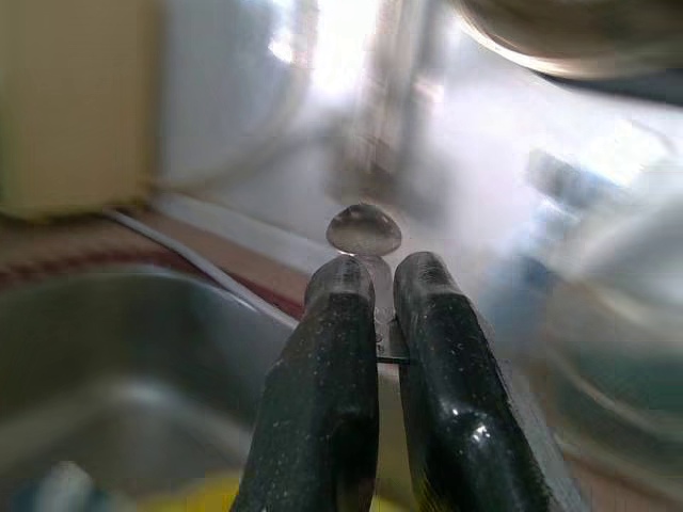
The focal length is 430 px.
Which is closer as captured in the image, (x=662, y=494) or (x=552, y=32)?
(x=662, y=494)

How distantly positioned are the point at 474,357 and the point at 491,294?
0.261 m

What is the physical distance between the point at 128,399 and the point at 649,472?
1.426 feet

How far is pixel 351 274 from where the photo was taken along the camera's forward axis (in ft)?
0.289

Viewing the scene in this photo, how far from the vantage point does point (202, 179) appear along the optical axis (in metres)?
0.506

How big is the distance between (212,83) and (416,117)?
0.242 metres

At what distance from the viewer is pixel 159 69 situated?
19.56 inches

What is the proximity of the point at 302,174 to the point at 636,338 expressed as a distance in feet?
1.039

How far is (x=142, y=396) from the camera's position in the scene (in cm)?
43.7

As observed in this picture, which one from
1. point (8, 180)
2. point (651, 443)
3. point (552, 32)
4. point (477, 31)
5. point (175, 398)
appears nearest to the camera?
point (651, 443)

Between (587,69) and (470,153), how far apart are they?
0.349 feet

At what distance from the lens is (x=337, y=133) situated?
1.360ft

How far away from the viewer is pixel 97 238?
17.25 inches

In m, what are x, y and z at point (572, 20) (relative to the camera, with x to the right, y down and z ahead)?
(0.140, -0.138, 0.258)

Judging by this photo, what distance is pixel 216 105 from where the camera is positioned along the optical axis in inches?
18.87

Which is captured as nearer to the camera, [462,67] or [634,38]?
[634,38]

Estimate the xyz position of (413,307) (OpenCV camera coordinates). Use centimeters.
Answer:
(1.3, 1.0, 7.6)

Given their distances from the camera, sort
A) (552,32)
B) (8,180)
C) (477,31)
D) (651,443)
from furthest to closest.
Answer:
(8,180) → (477,31) → (552,32) → (651,443)

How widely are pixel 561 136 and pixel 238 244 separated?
0.346m

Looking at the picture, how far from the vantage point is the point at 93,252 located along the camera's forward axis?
410mm

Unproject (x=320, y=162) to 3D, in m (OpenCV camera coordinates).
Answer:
(-0.021, -0.087, 0.429)

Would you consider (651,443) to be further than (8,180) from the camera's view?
No

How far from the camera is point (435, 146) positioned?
1.229ft
